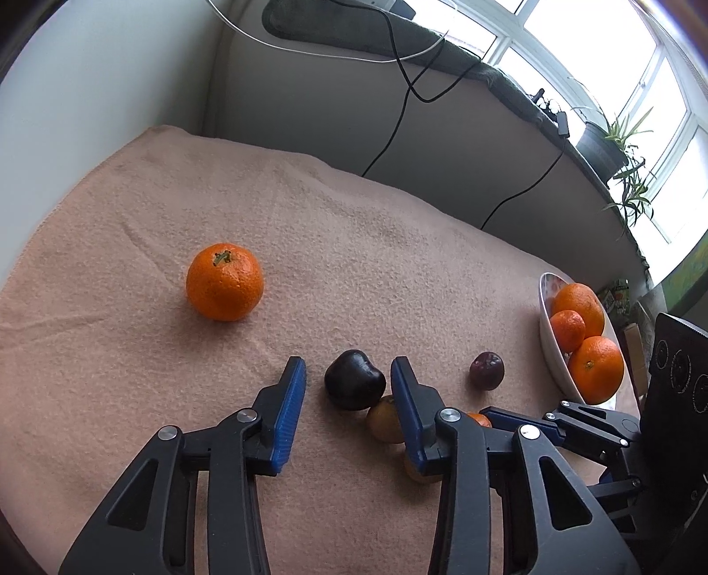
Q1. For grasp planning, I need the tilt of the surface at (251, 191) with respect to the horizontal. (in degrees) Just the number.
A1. 0

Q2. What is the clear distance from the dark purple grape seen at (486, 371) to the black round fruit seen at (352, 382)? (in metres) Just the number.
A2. 0.070

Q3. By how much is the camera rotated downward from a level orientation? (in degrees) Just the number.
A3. 47

